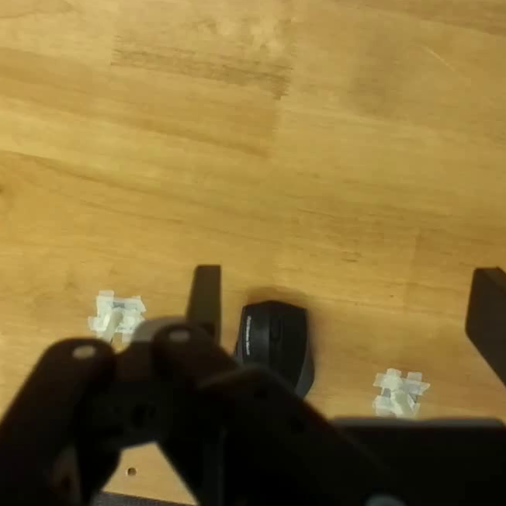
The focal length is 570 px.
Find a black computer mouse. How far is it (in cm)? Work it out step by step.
Location: (275, 340)
Opposite edges: (238, 339), (310, 352)
Span in the image = sqrt((310 - 238)^2 + (352 - 339)^2) = 73 px
True span ≈ 5.9 cm
Depth = focal length * true span / span in the image = 570 * 5.9 / 73 = 46.1 cm
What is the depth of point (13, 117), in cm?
44.3
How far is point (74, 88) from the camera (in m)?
0.437
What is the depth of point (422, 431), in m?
0.094
